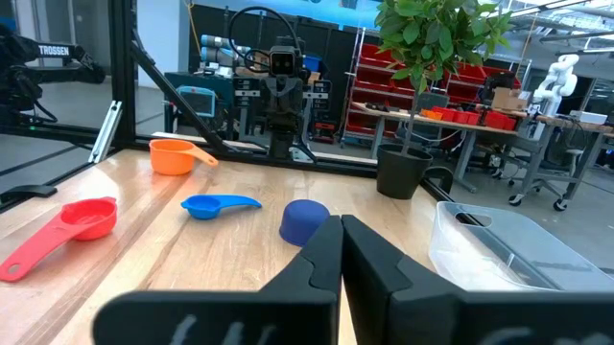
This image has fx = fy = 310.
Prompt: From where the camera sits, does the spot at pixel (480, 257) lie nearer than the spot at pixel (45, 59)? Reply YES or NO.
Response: YES.

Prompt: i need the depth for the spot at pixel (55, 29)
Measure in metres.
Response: 4.07 metres.

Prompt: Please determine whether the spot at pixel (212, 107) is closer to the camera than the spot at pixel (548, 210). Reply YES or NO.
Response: YES.

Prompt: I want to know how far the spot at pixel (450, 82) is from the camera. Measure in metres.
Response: 4.13 metres.

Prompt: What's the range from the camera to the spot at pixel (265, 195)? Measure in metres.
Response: 0.57 metres.

